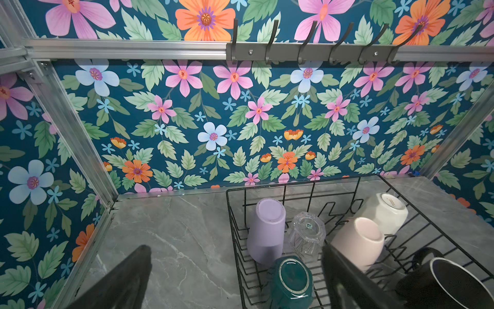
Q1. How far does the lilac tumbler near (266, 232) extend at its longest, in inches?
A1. approximately 5.8 in

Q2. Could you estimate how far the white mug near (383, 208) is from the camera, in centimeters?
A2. approximately 38.1 cm

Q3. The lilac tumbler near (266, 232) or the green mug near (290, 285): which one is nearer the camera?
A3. the green mug

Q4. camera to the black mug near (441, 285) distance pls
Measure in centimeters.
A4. approximately 28.4 cm

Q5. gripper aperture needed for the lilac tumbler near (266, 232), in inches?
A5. approximately 2.9 in

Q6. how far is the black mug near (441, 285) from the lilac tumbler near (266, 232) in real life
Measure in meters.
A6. approximately 0.290 m

